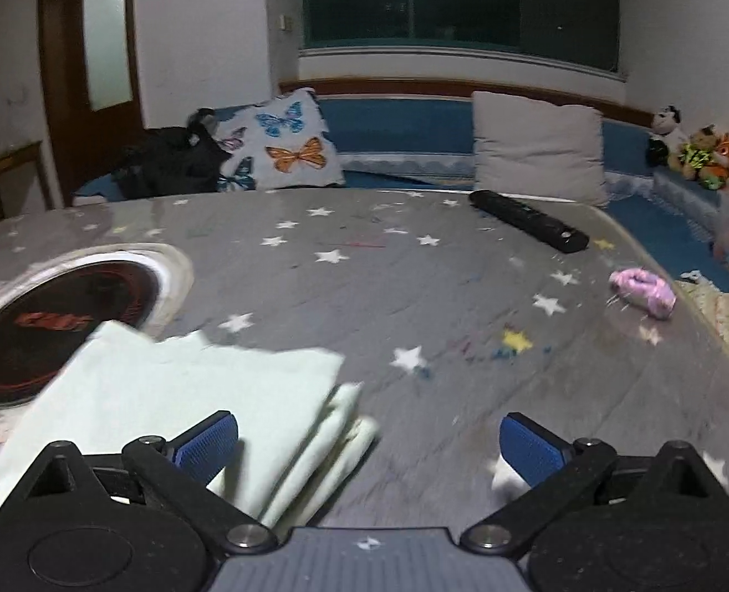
i need the depth for the long black remote seen at x=529, y=220
Use a full sentence. The long black remote seen at x=529, y=220 sits 36.7 cm from the camera.
Tell me: the surface at x=483, y=347 or the surface at x=351, y=34, which is nearer the camera? Use a full sentence. Between the surface at x=483, y=347 and the surface at x=351, y=34, the one more in the foreground is the surface at x=483, y=347.
Tell me the distance from the camera to the surface at x=504, y=97. Use a full sentence. The camera is separated from the surface at x=504, y=97 by 152.1 cm.
The surface at x=113, y=59 or the surface at x=427, y=519, farther from camera? Use a full sentence. Measured from the camera, the farther of the surface at x=113, y=59 and the surface at x=427, y=519 is the surface at x=113, y=59.
Camera distance of the surface at x=418, y=348? Use a full sentence. The surface at x=418, y=348 has a depth from the camera of 23.2 cm.
What depth does the camera see the surface at x=634, y=57 at? Use a full sentence. The depth at the surface at x=634, y=57 is 180.8 cm.
